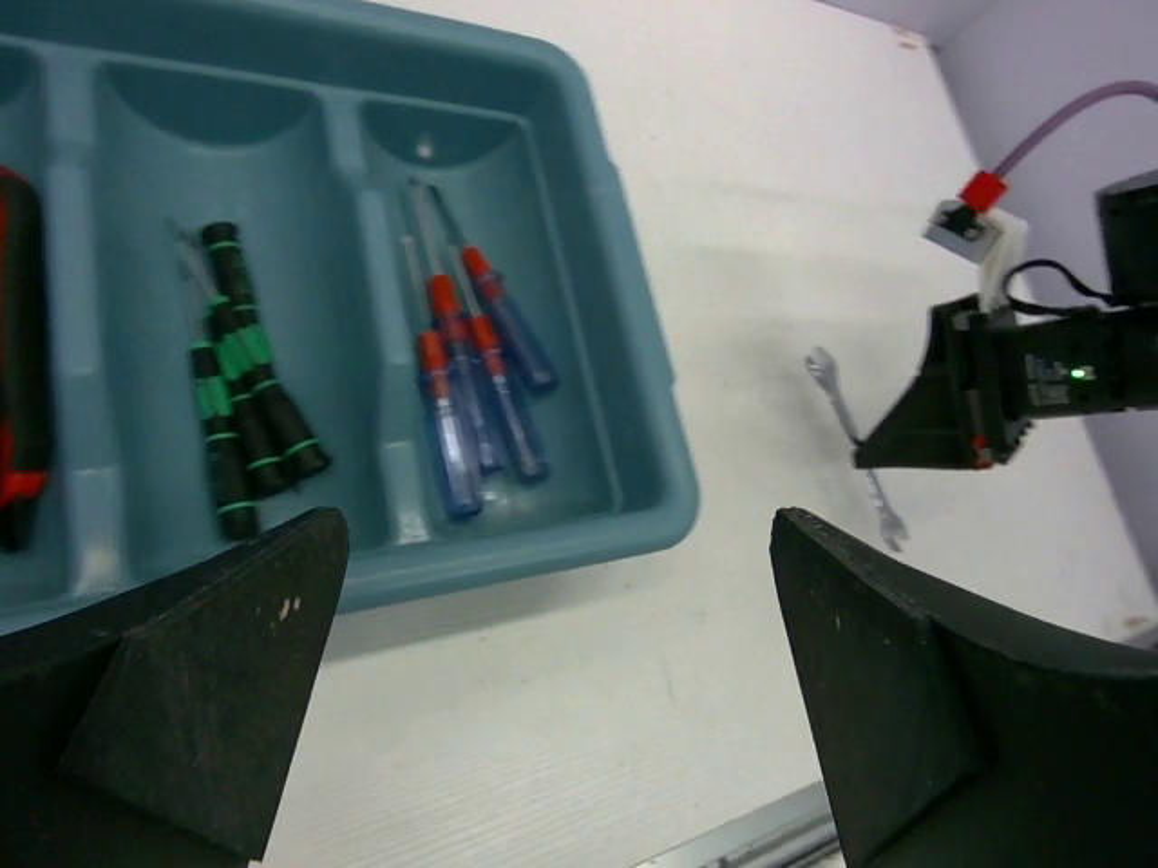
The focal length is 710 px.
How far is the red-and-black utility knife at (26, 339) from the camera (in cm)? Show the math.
Physical span ≈ 14.9 cm
Endpoints: (26, 181), (26, 543)
Span in pixels = 543 − 181 = 362 px
Distance = focal length × physical span / span in pixels = 710 × 14.9 / 362 = 29.2 cm
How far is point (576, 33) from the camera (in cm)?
55.0
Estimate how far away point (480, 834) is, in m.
0.34
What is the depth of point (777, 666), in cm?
45.4
